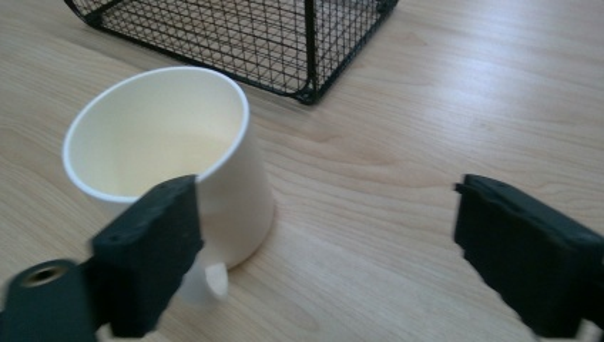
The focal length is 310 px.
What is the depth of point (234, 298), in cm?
17.8
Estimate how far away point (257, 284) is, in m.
0.182
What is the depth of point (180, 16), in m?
0.368
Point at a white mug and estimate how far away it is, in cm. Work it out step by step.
Pixel: (163, 128)
Opposite edges: (111, 87), (260, 242)
Size in pixels = sqrt((260 - 111)^2 + (242 - 87)^2) = 215 px
True size ≈ 11.4 cm
Depth = focal length * true size / size in pixels = 310 * 11.4 / 215 = 16.4 cm
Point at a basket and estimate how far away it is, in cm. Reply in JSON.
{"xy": [282, 44], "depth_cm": 31.7}
